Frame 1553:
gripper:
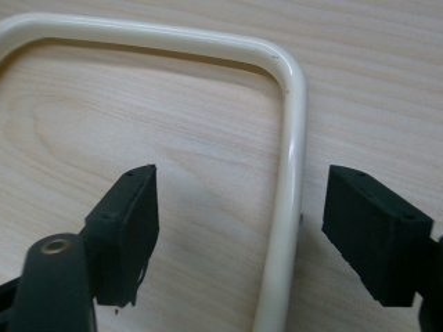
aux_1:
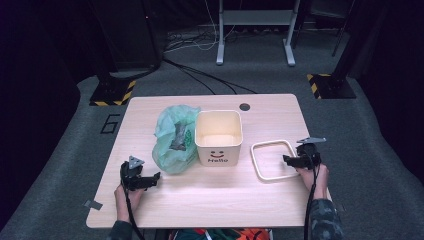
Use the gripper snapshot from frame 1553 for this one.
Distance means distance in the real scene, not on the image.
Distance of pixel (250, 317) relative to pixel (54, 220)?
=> approximately 8.5cm
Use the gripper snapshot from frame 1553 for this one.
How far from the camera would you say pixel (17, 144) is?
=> approximately 13.5cm
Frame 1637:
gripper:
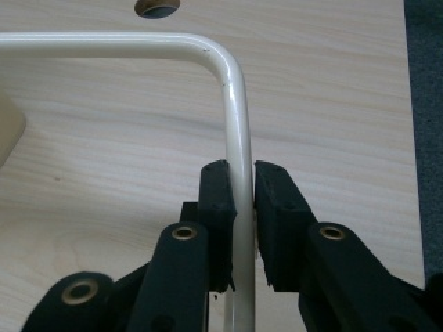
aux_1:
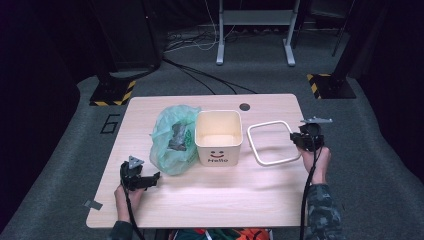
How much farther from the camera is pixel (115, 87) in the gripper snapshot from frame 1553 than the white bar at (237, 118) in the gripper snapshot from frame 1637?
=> 4.5cm
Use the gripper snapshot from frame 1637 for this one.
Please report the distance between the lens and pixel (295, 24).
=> approximately 29.6cm
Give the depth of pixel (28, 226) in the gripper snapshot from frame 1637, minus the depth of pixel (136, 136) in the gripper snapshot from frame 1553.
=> 6.7cm
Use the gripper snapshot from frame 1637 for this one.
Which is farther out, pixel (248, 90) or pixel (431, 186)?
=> pixel (431, 186)
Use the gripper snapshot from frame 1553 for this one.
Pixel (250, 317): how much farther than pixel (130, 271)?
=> approximately 3.6cm
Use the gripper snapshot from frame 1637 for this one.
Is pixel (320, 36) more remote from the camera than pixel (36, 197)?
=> yes
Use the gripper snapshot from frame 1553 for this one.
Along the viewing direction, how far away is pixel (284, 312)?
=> approximately 9.8cm
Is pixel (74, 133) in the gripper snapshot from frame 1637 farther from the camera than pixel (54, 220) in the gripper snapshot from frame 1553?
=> yes
